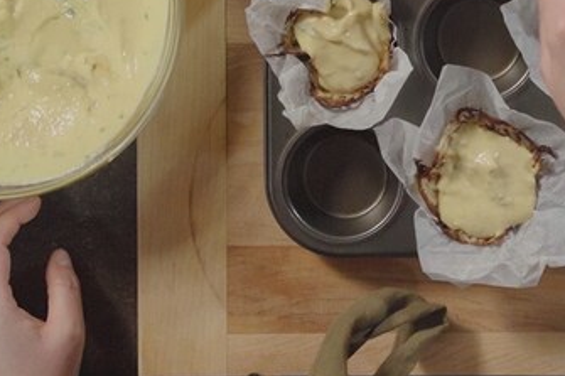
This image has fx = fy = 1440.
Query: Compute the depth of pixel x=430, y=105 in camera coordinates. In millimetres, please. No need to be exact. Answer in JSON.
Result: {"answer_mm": 870}
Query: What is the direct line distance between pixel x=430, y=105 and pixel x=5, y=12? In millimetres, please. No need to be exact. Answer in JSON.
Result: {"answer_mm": 252}
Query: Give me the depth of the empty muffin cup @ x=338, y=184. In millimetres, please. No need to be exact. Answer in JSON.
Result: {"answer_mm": 913}
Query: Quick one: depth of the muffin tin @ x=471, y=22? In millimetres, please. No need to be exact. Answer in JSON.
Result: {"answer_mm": 909}
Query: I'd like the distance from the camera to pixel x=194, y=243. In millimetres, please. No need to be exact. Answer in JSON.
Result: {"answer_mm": 900}
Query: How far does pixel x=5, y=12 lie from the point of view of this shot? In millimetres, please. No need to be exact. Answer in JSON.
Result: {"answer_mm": 826}
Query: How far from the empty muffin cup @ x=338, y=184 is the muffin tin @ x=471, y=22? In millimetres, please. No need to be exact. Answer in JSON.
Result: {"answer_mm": 133}
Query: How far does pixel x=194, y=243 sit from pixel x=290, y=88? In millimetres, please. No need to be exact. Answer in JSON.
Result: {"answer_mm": 127}
